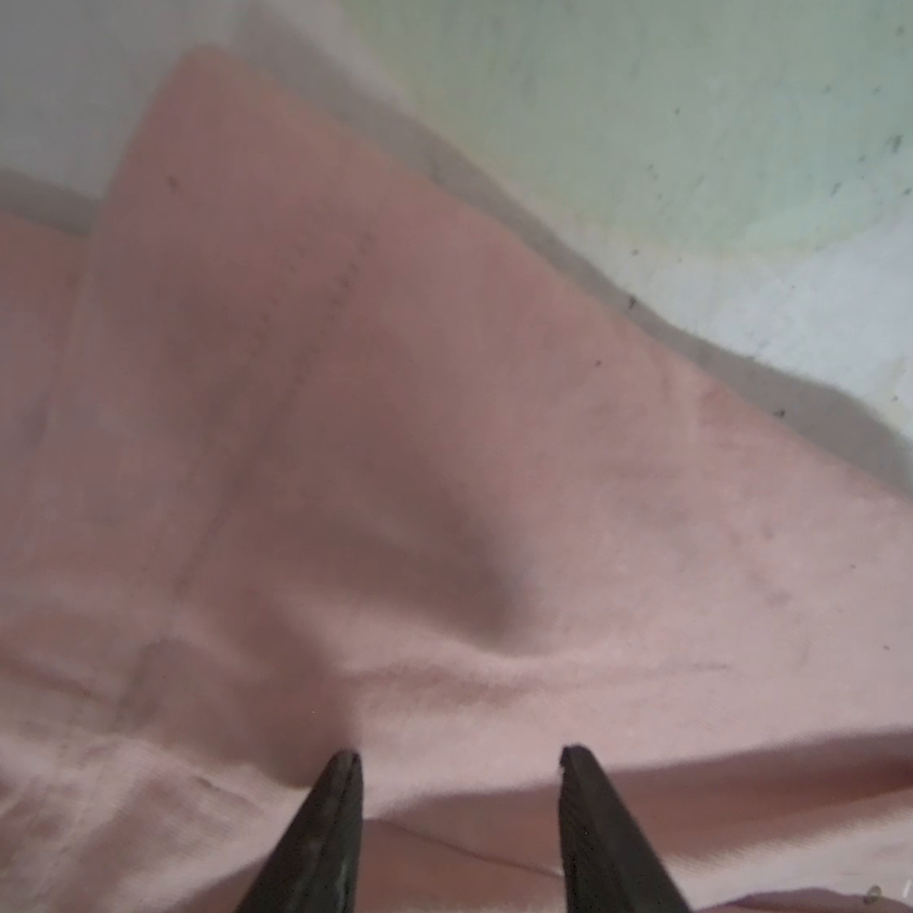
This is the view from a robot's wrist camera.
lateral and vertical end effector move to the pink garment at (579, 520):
22 mm to the right, 35 mm up
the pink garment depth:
101 mm
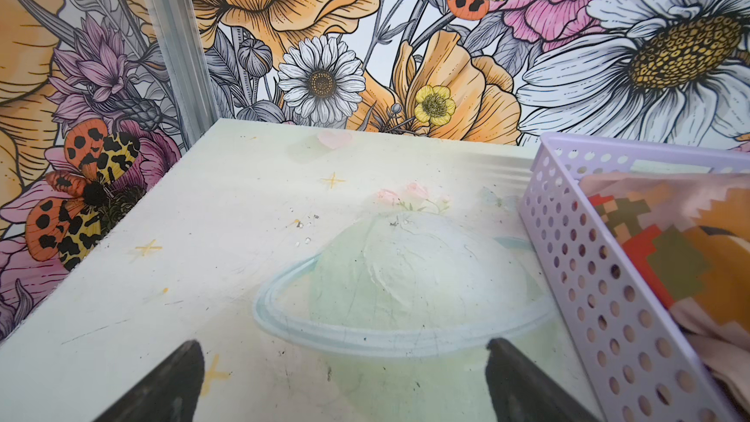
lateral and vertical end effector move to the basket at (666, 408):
154 mm to the right, 61 mm down
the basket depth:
140 mm
